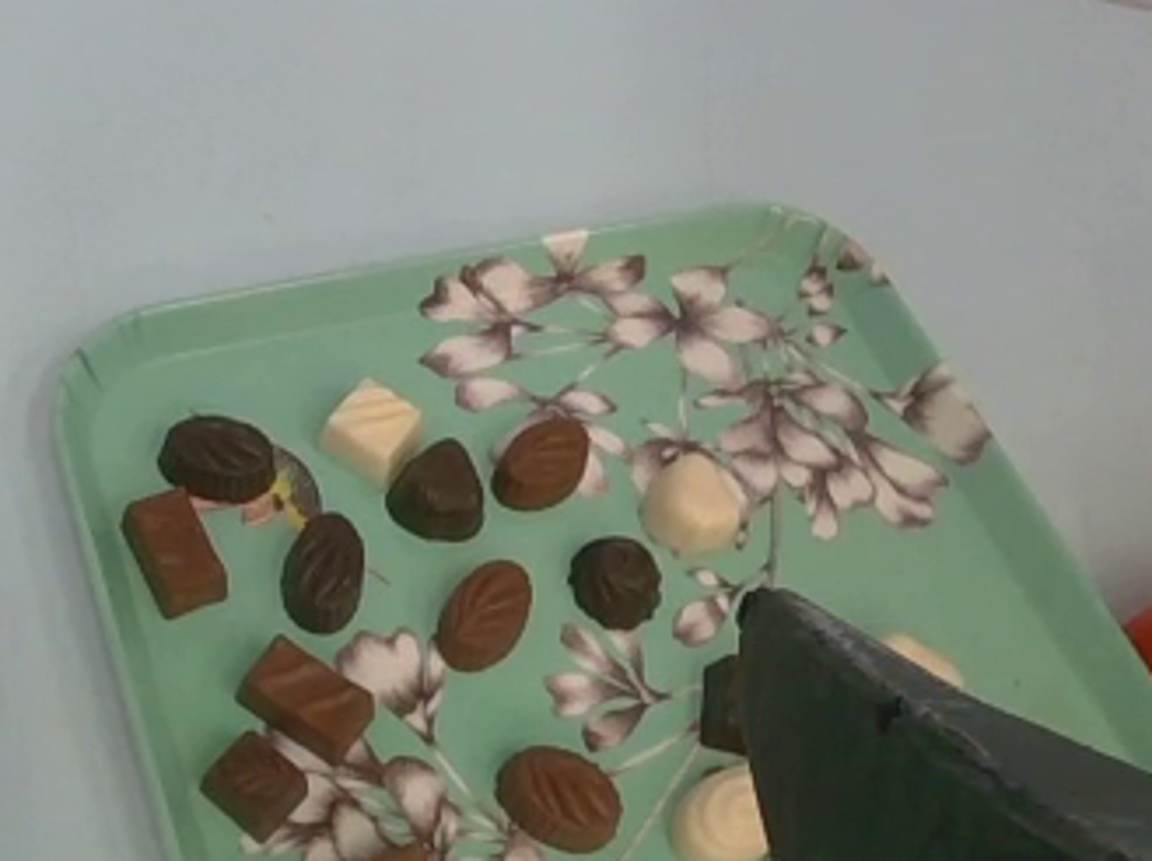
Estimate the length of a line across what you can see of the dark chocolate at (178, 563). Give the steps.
Real span ≈ 3.6 cm
Edges: (150, 498), (198, 607)
Span in pixels = √((198 − 150)² + (607 − 498)²) = 119 px
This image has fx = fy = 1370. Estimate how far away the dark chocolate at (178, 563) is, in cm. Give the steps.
Depth = focal length × real span ÷ span in pixels = 1370 × 3.6 ÷ 119 = 41.4 cm
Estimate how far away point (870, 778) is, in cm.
10.9
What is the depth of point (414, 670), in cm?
40.0
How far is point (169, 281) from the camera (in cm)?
46.9
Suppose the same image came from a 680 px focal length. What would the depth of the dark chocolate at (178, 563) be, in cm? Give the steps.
Depth = focal length × real span ÷ span in pixels = 680 × 3.6 ÷ 119 = 20.6 cm
